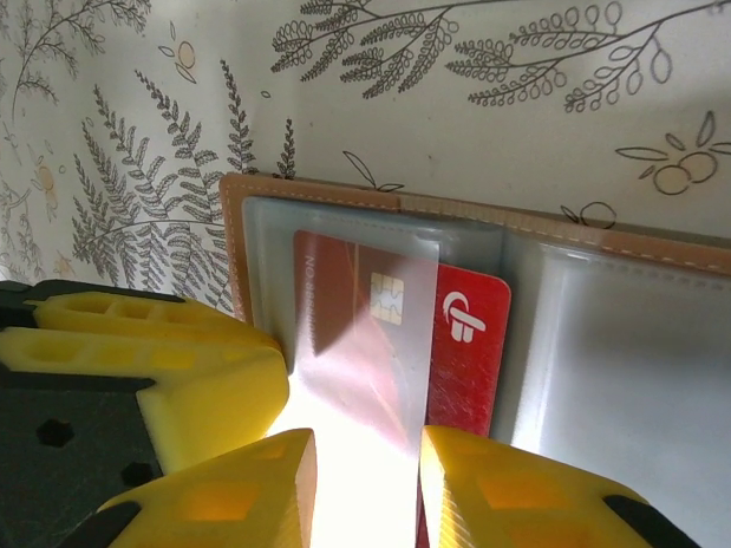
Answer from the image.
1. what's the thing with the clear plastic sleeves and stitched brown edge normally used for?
It's for storing and carrying cards.
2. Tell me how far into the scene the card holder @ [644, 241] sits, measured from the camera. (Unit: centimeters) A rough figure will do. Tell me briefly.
Approximately 8 cm.
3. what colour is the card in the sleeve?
Red
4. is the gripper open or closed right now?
It's open, with a gap between the yellow fingers.
